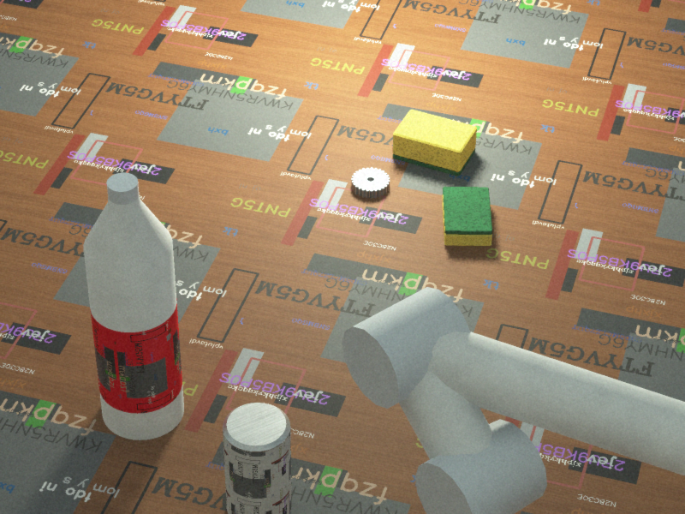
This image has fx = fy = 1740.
In this picture, how far from the camera is the sponge at (467, 216)?
A. 2.1m B. 1.3m C. 0.5m D. 0.8m
Answer: A
Say the depth of the bottle at (134, 315).
A. 1.7m B. 3.6m C. 7.6m D. 0.8m
Answer: A
Taking the can at (257, 460) as the closer one, how much farther is the spot at (425, 134)?
A. 2.1m B. 0.5m C. 1.0m D. 4.2m
Answer: B
What's the range from the camera to the spot at (312, 187)?
A. 2.2m B. 1.1m
Answer: A
From the viewpoint of this shot, is the spot at (455, 218) under 3m away?
A. No B. Yes
Answer: B
Along the viewing direction, how far away is the spot at (670, 337)?
A. 2.0m B. 3.8m
Answer: A
Looking at this photo, what's the depth of the spot at (516, 184)?
A. 2.2m B. 0.5m C. 1.1m
Answer: A
If I'm looking through this camera, how far away is the spot at (346, 286)?
A. 1.4m B. 2.0m C. 0.7m D. 1.0m
Answer: B
